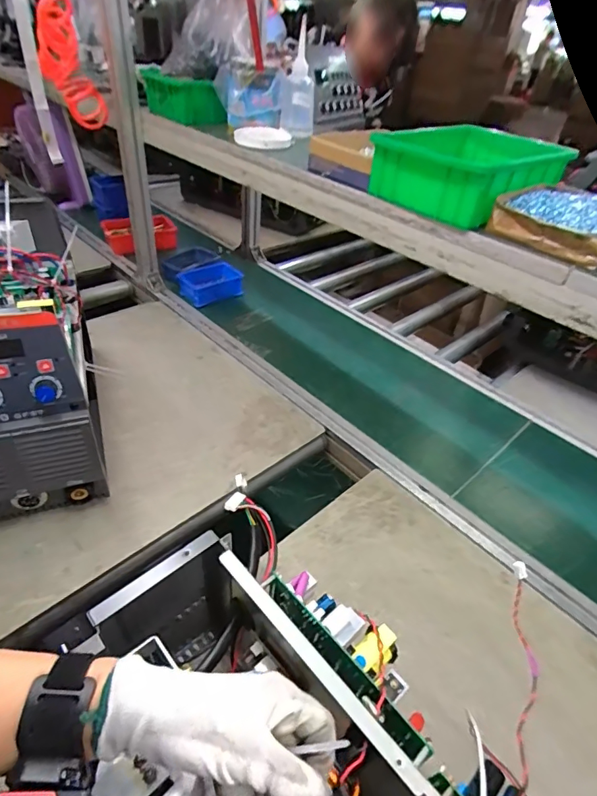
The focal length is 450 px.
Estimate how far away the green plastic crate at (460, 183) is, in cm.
61.3
